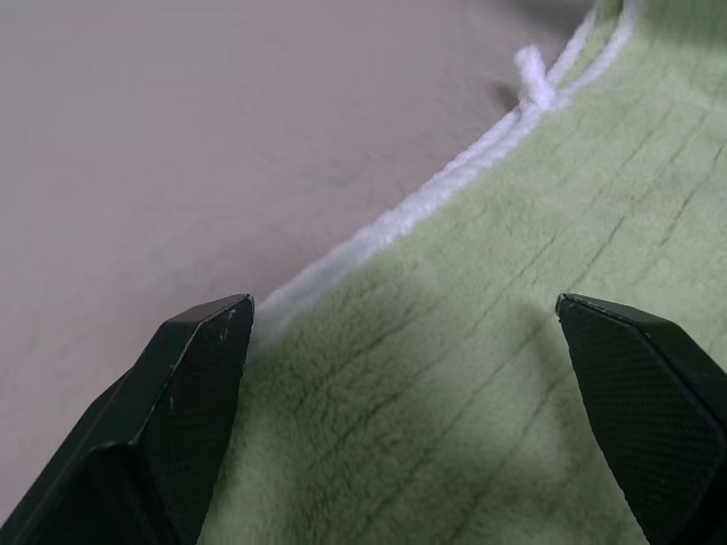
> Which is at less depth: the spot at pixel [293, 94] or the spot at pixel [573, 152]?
the spot at pixel [573, 152]
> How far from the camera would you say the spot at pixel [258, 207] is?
6.0 inches
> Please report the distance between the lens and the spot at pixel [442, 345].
4.1 inches
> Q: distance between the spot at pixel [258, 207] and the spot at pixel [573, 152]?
4.3 inches
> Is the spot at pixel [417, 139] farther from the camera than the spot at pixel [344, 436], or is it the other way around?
the spot at pixel [417, 139]
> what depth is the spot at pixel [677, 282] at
4.8 inches
